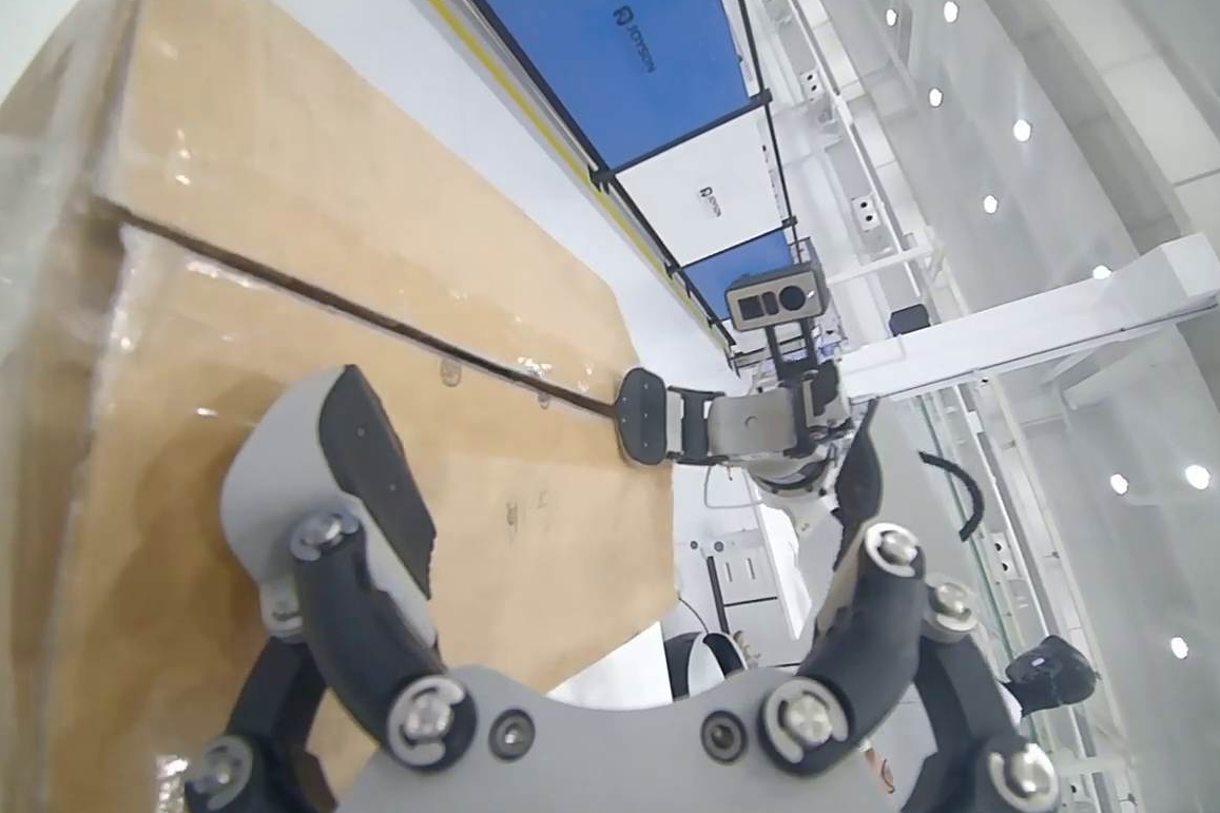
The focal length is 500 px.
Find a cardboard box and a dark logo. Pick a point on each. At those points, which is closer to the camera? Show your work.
Cardboard box: at (102, 483), depth ~ 8.7 cm
Dark logo: at (622, 15), depth ~ 229.6 cm
Compare the depths: 8.7 < 229.6
Answer: cardboard box
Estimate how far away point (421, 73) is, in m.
1.762
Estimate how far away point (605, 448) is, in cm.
29.4
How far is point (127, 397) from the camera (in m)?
0.093
